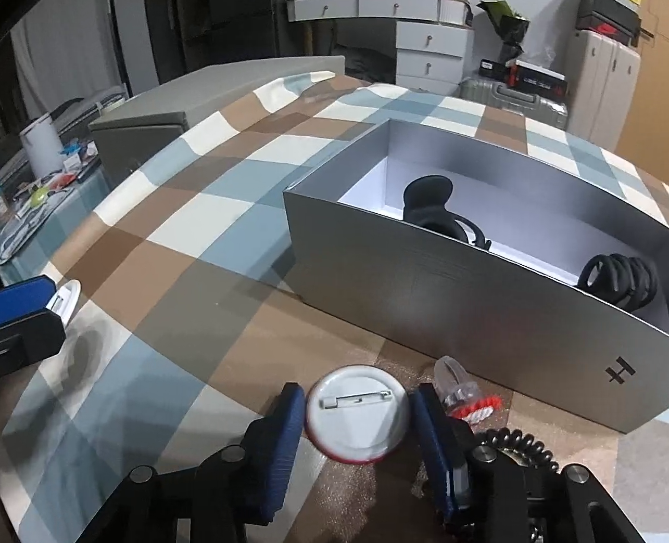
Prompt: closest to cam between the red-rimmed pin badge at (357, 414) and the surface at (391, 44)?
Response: The red-rimmed pin badge at (357, 414)

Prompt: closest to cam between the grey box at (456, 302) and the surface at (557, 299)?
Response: The surface at (557, 299)

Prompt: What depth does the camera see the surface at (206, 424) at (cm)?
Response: 11.8 centimetres

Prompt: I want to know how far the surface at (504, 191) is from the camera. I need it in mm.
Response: 159 millimetres

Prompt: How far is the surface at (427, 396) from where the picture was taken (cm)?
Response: 10.3 centimetres

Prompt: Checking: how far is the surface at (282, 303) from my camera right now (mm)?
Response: 161 millimetres

